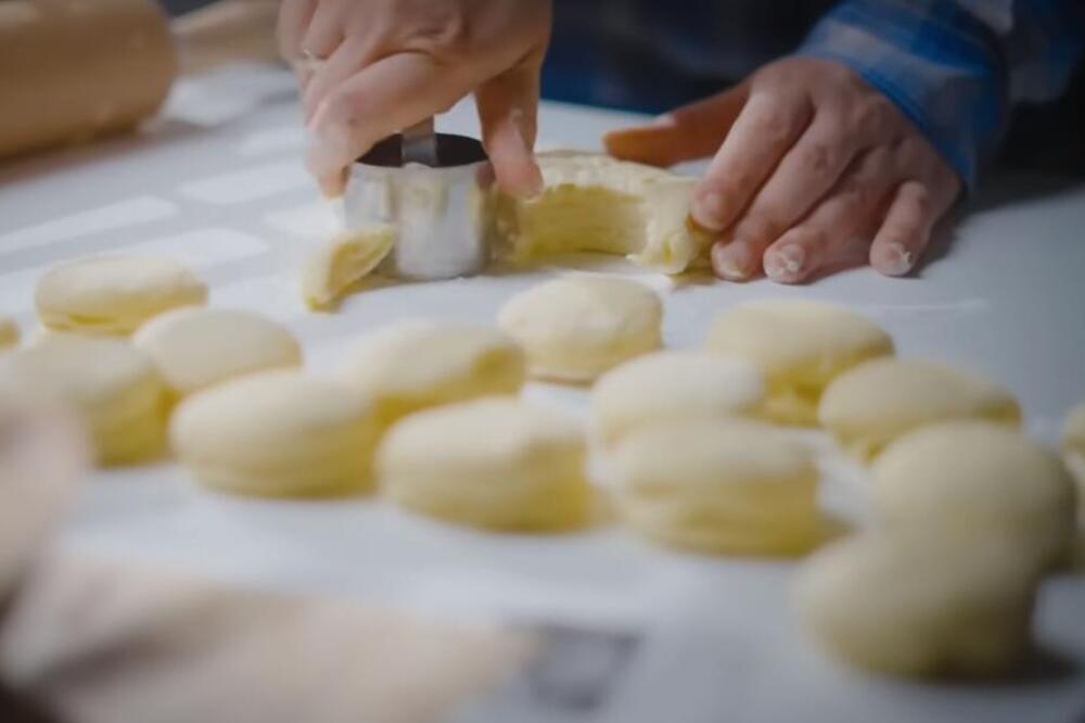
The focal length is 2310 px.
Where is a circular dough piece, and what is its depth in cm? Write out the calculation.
Location: (919, 603)
Opposite edges: (795, 596), (1032, 609)
Span in pixels = sqrt((1032 - 795)^2 + (609 - 596)^2) = 237 px
Real span ≈ 6.6 cm
Distance from the camera = focal length * real span / span in pixels = 2310 * 6.6 / 237 = 64.3 cm
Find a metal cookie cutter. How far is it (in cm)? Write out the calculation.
Location: (425, 202)
Opposite edges: (384, 140), (473, 273)
Span in pixels = sqrt((473 - 384)^2 + (273 - 140)^2) = 160 px
Real span ≈ 6.2 cm
Distance from the camera = focal length * real span / span in pixels = 2310 * 6.2 / 160 = 89.5 cm
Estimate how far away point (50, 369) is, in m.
0.74
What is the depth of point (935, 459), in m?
0.70
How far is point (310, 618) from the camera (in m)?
0.66
